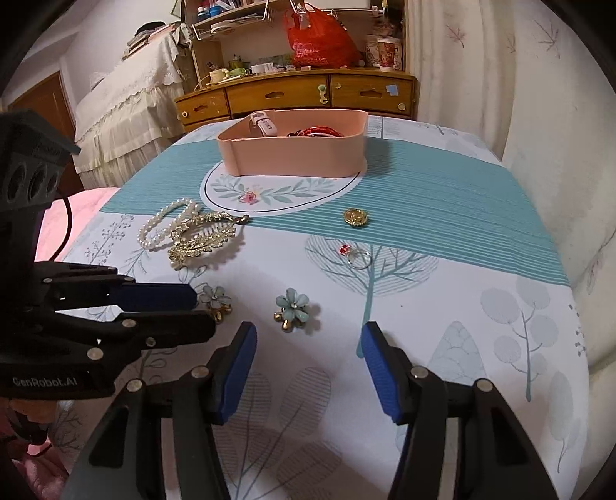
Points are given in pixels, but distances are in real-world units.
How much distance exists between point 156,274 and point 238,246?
0.261ft

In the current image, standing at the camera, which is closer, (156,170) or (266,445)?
(266,445)

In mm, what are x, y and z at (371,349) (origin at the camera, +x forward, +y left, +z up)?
(101, -29, -39)

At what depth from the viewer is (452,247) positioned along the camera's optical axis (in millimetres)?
162

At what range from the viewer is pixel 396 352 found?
91mm

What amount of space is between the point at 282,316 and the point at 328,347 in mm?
33

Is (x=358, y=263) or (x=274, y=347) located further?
(x=358, y=263)

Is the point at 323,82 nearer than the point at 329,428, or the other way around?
the point at 329,428

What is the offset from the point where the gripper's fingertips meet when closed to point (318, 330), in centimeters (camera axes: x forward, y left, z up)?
(0.3, -0.4, -0.2)

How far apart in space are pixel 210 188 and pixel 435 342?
0.889 ft

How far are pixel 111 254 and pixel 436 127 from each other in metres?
0.566

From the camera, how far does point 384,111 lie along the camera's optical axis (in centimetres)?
78.4

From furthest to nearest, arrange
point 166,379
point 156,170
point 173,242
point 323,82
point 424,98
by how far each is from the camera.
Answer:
1. point 323,82
2. point 424,98
3. point 156,170
4. point 173,242
5. point 166,379

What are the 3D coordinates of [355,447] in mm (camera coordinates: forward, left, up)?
(88, -23, -90)

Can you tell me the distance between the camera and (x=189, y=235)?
197 millimetres

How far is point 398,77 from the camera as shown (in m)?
0.651

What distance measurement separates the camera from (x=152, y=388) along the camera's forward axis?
0.064 meters

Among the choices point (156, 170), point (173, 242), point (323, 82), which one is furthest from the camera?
point (323, 82)

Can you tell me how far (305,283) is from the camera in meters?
0.155

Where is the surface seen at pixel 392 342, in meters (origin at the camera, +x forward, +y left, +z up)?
(0.123, -0.047, -0.044)

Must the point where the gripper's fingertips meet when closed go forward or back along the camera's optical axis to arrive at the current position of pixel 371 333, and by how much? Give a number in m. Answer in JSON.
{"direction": "back", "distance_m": 0.023}

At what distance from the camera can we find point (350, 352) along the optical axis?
4.81 inches

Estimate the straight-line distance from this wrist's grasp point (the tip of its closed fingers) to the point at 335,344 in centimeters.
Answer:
1.6

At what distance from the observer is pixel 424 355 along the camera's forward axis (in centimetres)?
11.5

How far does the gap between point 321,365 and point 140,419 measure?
94mm

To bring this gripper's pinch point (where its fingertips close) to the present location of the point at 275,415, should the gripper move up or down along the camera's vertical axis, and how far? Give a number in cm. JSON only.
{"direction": "down", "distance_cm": 4.1}

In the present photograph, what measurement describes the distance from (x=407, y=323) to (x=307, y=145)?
0.185m
